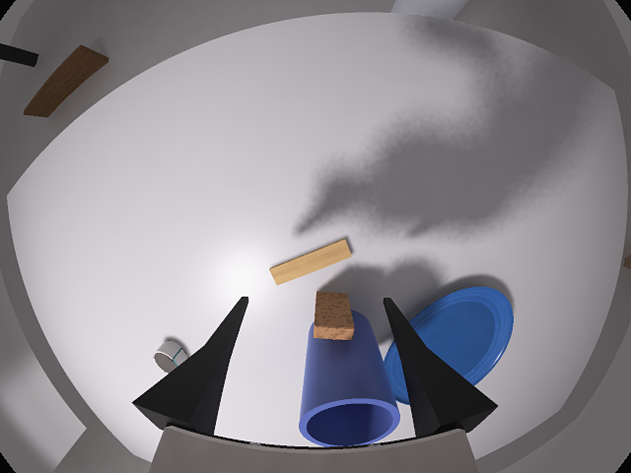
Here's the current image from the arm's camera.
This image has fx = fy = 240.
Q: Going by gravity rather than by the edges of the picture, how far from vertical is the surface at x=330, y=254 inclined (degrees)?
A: 90 degrees.
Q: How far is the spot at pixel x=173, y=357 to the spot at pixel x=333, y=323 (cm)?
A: 19.7 cm.
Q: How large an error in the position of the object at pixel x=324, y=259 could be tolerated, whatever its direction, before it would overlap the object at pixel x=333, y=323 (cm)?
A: 1.9 cm.
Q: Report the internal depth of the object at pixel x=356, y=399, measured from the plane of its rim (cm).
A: 10.2 cm.
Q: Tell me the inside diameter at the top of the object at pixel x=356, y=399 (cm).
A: 5.6 cm.
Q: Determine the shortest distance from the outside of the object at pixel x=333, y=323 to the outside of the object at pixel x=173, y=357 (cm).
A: 17.7 cm.
